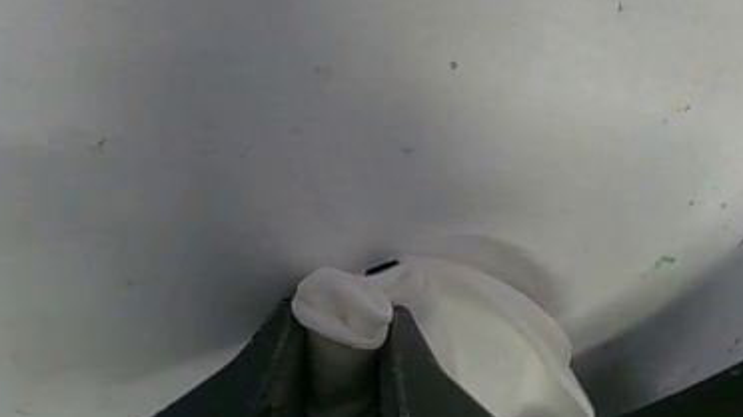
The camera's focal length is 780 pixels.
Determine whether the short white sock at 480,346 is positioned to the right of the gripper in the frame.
Yes.

